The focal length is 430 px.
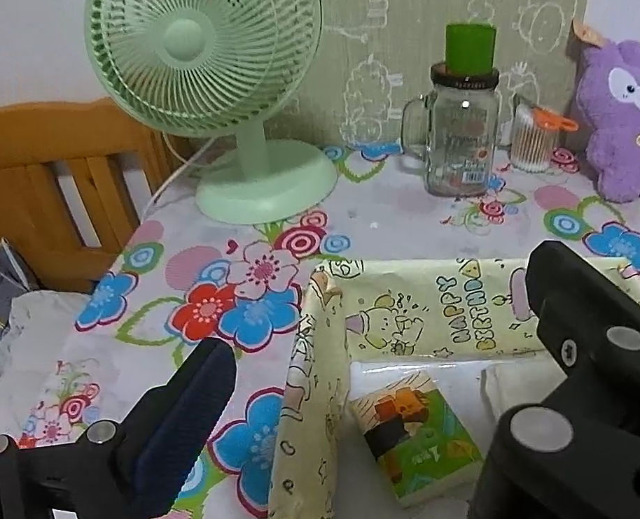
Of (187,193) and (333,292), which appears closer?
(333,292)

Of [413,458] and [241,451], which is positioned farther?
[241,451]

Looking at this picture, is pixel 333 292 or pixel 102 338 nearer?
pixel 333 292

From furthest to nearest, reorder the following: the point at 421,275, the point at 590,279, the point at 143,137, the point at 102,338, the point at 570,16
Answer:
the point at 143,137, the point at 570,16, the point at 102,338, the point at 421,275, the point at 590,279

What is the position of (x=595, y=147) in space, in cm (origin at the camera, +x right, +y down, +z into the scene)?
(32.0, -12.9, 41.9)

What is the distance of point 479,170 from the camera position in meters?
0.42

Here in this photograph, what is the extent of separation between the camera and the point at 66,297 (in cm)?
52.1

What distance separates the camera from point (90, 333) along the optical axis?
354 mm

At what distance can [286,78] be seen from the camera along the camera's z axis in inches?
13.56

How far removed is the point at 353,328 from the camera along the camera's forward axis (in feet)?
0.89

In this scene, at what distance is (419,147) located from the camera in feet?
1.76

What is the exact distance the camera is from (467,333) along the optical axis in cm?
26.1

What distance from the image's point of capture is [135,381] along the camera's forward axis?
12.29 inches

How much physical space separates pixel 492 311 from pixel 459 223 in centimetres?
19.0

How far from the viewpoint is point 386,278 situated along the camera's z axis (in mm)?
243

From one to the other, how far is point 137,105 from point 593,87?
0.50 m

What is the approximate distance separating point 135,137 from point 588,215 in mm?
603

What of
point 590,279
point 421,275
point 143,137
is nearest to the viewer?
point 590,279

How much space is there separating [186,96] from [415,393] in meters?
0.29

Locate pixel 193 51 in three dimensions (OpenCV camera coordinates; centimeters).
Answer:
(-10.5, -15.6, 29.8)

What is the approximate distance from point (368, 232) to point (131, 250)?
260 millimetres

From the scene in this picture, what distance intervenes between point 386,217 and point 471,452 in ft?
0.91

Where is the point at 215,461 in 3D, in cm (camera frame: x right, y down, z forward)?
(-7.4, 13.3, 25.7)
